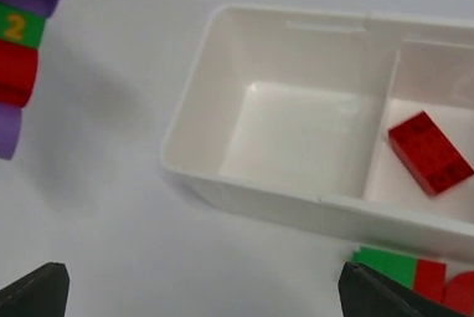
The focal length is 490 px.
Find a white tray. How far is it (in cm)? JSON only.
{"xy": [294, 97], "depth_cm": 43.1}
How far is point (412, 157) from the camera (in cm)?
36.3
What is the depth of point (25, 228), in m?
0.46
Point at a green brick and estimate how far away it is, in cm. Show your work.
Position in the image: (8, 22)
Endpoints: (8, 40), (18, 9)
Size in pixels = √((18 − 8)² + (40 − 9)²) = 33 px
True size ≈ 1.8 cm
Distance = focal length × true size / size in pixels = 490 × 1.8 / 33 = 26.7 cm
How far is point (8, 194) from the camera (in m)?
0.48
